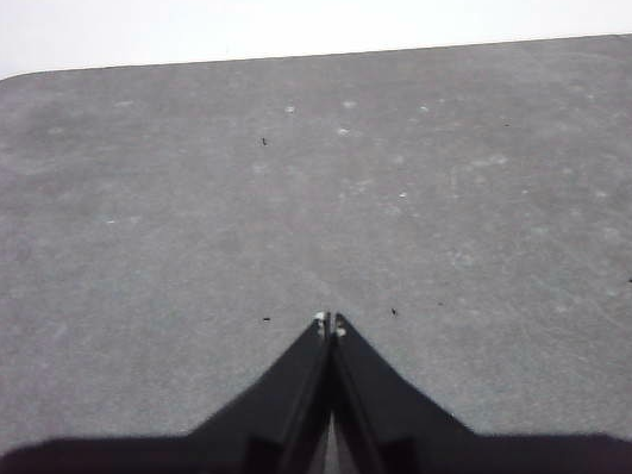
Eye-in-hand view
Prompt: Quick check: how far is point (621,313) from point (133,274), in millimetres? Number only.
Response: 295

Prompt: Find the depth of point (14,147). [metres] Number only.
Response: 0.53

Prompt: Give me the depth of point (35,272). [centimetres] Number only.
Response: 36

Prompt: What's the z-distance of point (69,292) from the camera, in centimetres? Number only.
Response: 34

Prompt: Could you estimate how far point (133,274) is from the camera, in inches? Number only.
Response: 14

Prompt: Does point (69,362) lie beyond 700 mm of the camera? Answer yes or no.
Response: no

